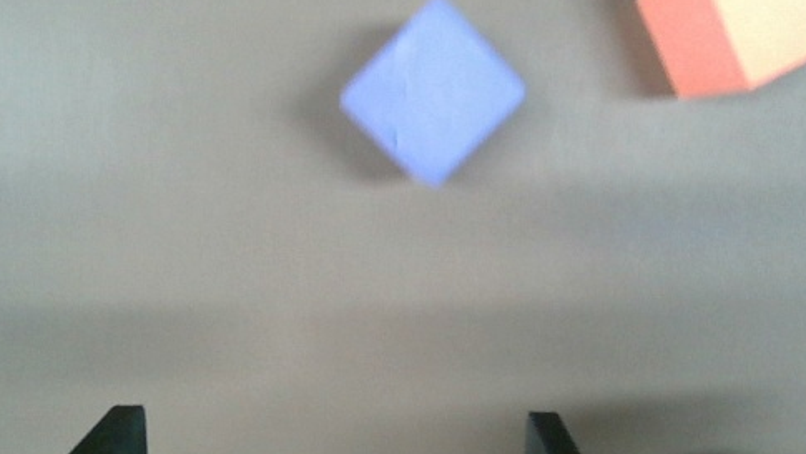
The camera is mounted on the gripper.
If the orange block at pixel [743, 17] were shoved to the left across the picture, would it head toward the edge or the middle?
The middle
In Hebrew reading order, which of the orange block at pixel [743, 17] or the purple-blue block at pixel [432, 93] would be read last?
The purple-blue block
